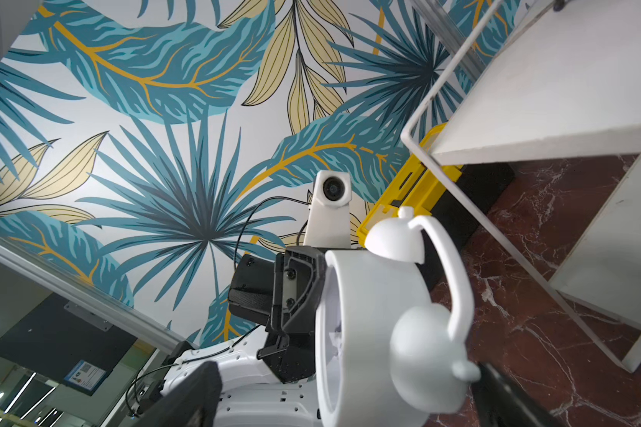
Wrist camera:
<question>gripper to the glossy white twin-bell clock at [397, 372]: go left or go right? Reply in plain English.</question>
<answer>The glossy white twin-bell clock at [397, 372] is positioned to the gripper's right.</answer>
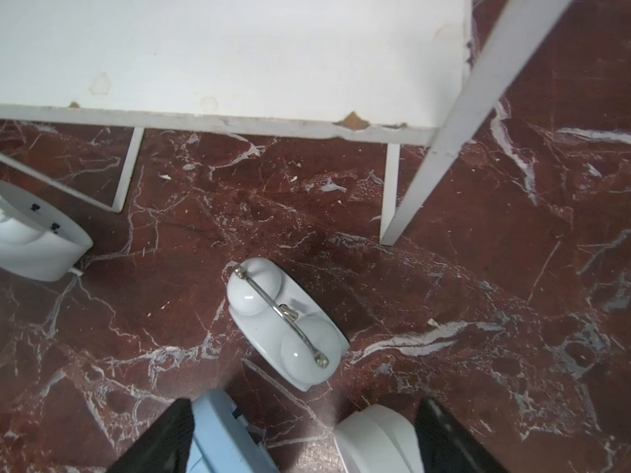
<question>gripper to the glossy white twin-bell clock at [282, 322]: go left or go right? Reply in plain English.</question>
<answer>The glossy white twin-bell clock at [282, 322] is positioned to the gripper's left.</answer>
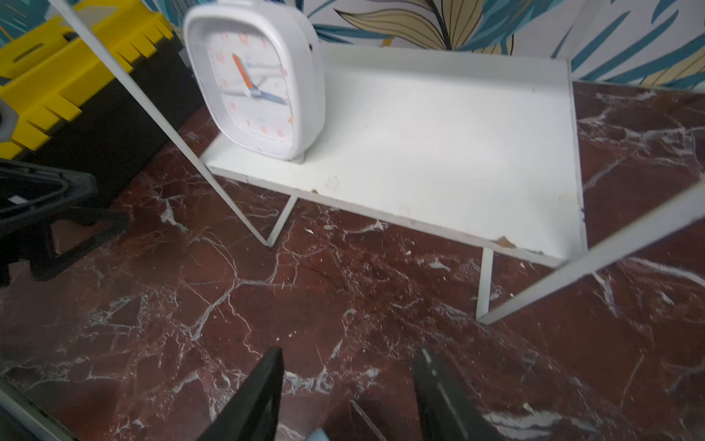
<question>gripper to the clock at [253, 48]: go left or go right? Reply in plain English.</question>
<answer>The clock at [253, 48] is positioned to the gripper's left.</answer>
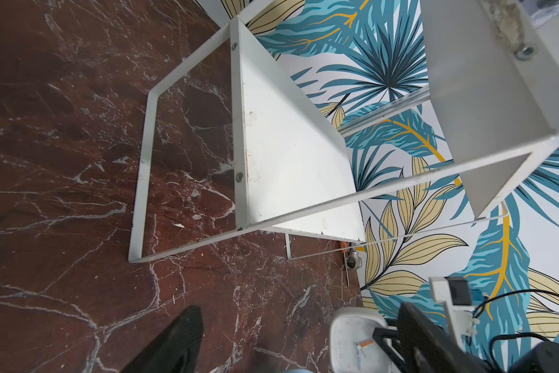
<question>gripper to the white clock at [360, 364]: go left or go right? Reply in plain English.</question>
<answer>The white clock at [360, 364] is positioned to the gripper's right.</answer>
